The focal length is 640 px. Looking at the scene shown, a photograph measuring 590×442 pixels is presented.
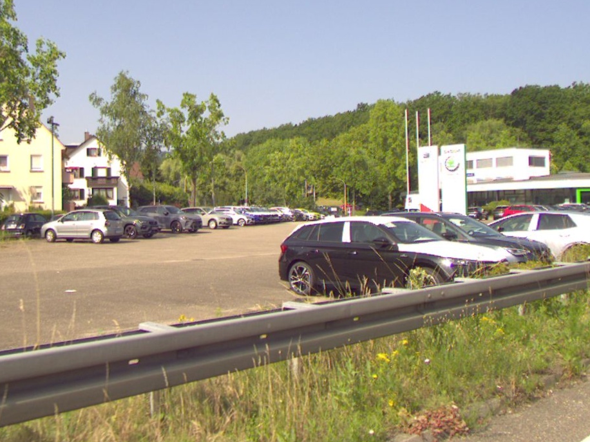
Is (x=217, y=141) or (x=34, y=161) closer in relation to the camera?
(x=34, y=161)

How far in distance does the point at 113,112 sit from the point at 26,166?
55.5 feet

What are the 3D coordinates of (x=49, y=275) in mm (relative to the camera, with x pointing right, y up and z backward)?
(-5587, -1242, -13988)

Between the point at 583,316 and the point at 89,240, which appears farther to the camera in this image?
the point at 89,240

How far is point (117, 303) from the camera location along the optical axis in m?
10.5

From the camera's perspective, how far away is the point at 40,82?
26364 millimetres

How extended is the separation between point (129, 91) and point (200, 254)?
82.1 feet

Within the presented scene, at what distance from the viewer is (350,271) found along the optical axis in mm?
12120

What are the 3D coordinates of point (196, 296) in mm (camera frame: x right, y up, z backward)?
(-1817, -1350, -11777)

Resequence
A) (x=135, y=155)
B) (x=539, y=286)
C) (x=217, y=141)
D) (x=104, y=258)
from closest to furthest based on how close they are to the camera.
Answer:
(x=539, y=286) < (x=104, y=258) < (x=135, y=155) < (x=217, y=141)

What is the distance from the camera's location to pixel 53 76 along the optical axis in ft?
85.1

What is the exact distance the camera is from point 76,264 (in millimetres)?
17099

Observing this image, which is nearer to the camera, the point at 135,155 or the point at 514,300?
the point at 514,300

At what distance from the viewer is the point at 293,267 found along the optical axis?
12924 mm

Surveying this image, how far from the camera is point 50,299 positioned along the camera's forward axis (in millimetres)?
10663

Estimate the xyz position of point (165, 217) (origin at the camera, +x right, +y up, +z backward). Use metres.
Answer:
(-7.42, 0.21, -36.20)

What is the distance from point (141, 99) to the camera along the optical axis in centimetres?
4294

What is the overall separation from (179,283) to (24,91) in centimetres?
2134

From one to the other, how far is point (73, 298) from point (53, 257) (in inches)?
348

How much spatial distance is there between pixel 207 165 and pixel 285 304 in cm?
4567

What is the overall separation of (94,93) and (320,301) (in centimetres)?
3500

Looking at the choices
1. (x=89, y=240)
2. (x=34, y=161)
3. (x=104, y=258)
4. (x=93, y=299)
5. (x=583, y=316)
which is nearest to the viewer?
(x=583, y=316)

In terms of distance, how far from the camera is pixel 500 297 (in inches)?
253
